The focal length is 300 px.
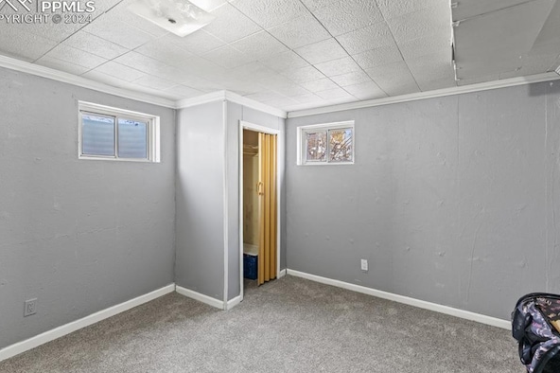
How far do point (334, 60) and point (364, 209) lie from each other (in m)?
1.86

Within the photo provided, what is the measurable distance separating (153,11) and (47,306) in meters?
2.51

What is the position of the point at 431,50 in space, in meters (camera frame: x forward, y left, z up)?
(2.11, -1.07, 0.96)

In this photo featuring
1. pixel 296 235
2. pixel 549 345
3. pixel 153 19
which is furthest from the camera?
pixel 296 235

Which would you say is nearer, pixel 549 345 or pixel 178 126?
pixel 549 345

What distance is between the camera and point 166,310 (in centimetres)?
307

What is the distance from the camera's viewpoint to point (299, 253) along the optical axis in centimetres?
408

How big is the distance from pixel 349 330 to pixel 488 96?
2540mm

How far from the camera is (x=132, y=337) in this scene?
256cm

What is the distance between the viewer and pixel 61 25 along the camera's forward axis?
5.77ft

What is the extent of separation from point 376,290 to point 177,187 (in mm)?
2672

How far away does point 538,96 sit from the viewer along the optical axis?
8.47 ft

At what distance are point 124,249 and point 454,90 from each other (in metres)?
3.71

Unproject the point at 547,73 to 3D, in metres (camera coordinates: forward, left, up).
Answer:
(2.51, -2.25, 0.95)

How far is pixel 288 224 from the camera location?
417 centimetres

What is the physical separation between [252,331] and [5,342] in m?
1.92

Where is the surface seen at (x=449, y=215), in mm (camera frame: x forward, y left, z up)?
(3001, -1724, -295)

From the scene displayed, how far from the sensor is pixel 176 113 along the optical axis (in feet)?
11.7

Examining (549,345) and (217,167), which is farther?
(217,167)

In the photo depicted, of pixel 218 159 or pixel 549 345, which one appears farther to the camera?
pixel 218 159

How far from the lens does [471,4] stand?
139 centimetres

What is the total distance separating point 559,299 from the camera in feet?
5.33

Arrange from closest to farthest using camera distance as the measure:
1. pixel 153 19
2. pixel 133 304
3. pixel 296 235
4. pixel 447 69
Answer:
pixel 153 19 < pixel 447 69 < pixel 133 304 < pixel 296 235
